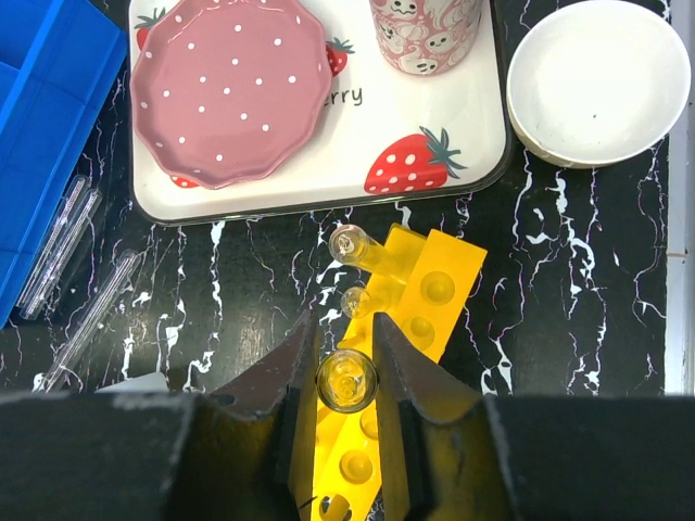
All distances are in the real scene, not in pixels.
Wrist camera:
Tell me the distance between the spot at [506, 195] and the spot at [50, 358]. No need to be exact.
It's about 18 in.

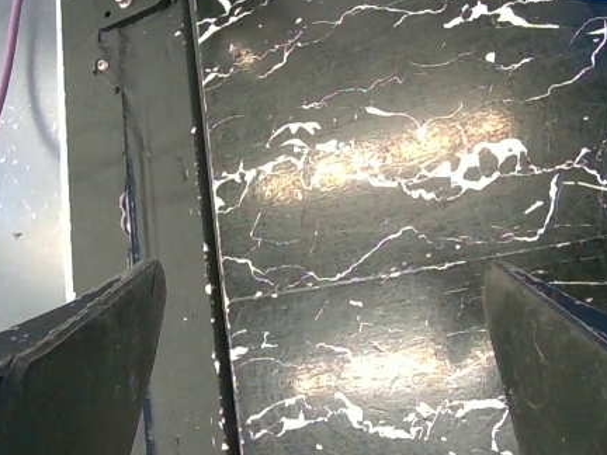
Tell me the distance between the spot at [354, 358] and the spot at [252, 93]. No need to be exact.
It's about 7 in.

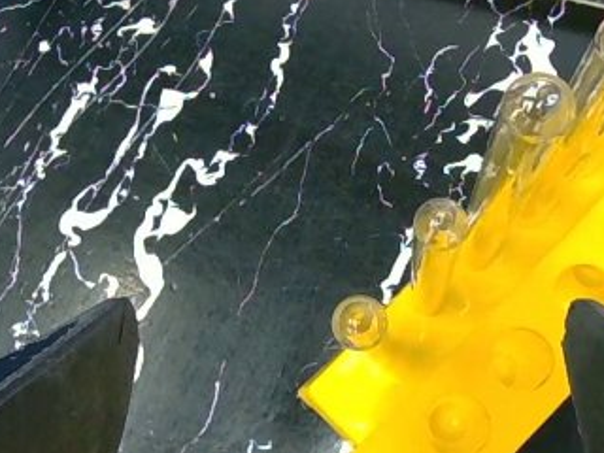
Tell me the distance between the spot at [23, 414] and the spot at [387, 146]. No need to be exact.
It's about 11 in.

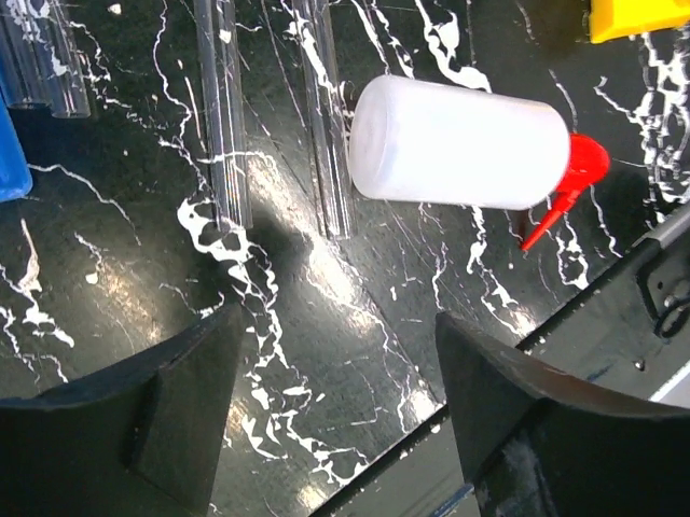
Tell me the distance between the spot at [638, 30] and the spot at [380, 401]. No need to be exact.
It's about 12 in.

